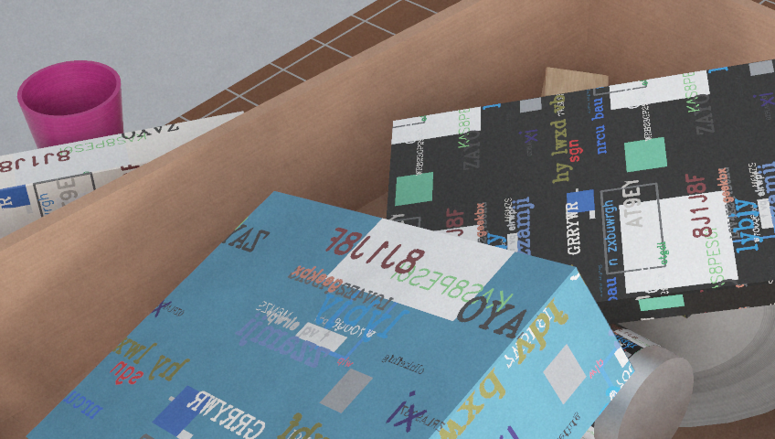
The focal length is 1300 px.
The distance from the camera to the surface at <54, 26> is 230 centimetres.
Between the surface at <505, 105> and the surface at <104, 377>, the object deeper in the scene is the surface at <505, 105>.
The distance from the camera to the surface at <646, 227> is 70 centimetres.
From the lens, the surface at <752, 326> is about 81 centimetres away.
